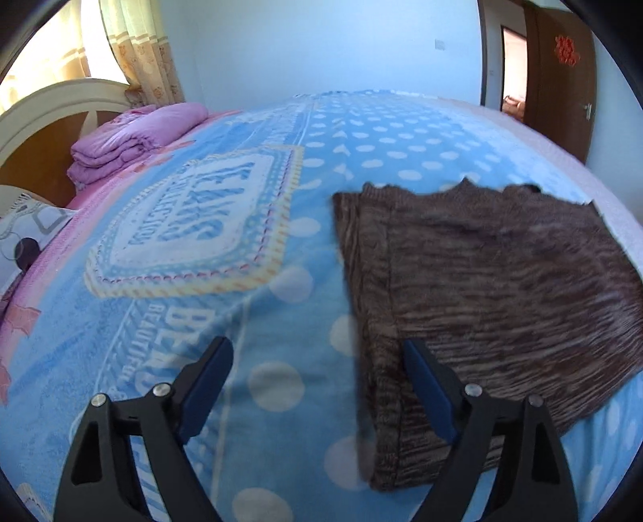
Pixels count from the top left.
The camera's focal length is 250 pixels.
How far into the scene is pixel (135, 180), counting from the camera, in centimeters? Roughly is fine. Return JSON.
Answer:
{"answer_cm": 41}
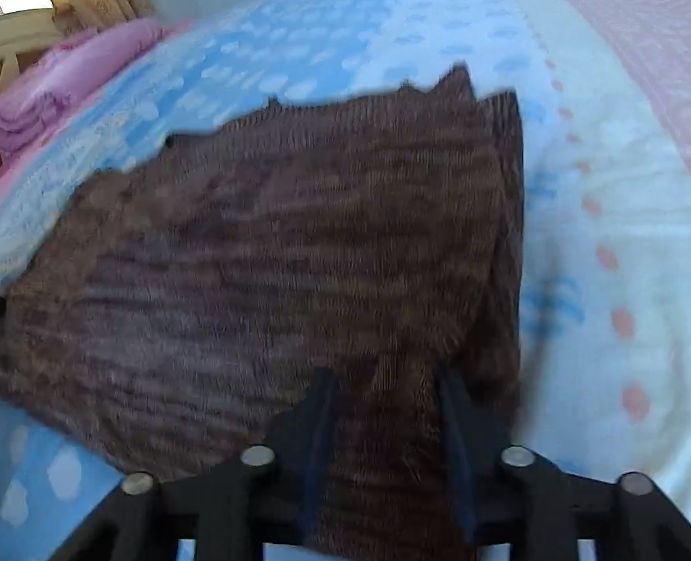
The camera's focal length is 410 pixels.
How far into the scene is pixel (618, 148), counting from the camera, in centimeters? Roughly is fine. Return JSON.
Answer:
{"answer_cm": 18}
